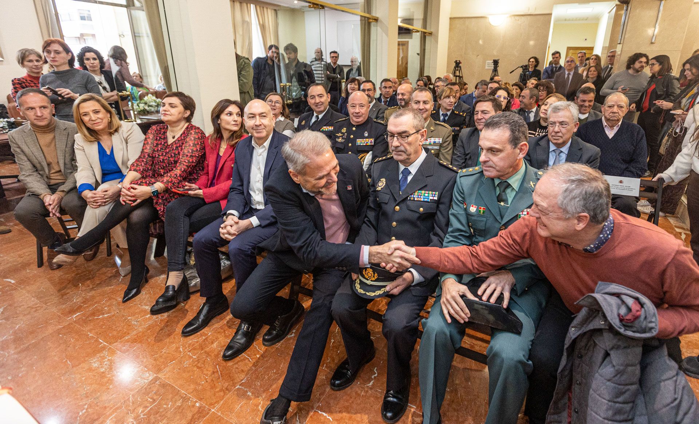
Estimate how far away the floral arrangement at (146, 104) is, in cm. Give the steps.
Edges: (133, 104), (160, 104)
True size ≈ 31.4 cm
Size in the image = 160 - 133 = 27 px
Focal length ≈ 360 px
Depth = focal length × true size / size in the image = 360 × 31.4 / 27 = 418.7 cm
